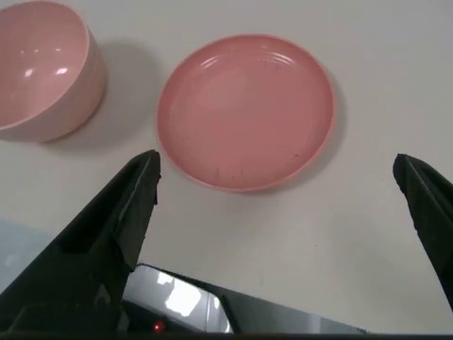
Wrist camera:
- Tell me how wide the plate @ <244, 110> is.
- 7.1 inches
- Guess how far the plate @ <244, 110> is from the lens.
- 12.8 inches
